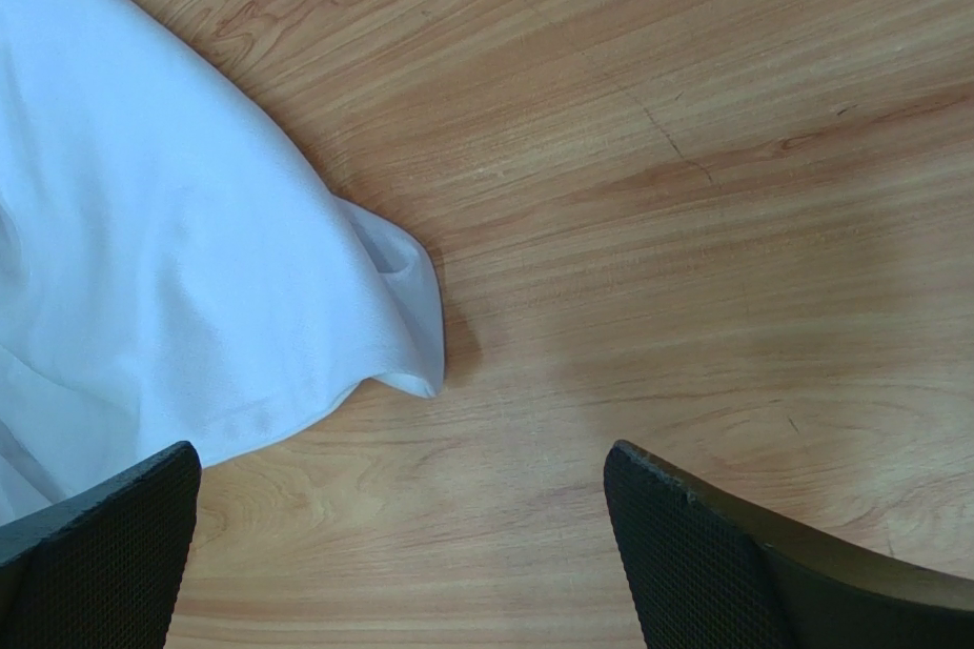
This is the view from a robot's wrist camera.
Q1. Could you tell me how far to the left or right the white cloth at x=148, y=295 is from the fingers?
A1. 115 millimetres left

Q2. How far ahead of the fingertips, in the direction they point, is the white cloth at x=148, y=295?
A2. about 133 millimetres

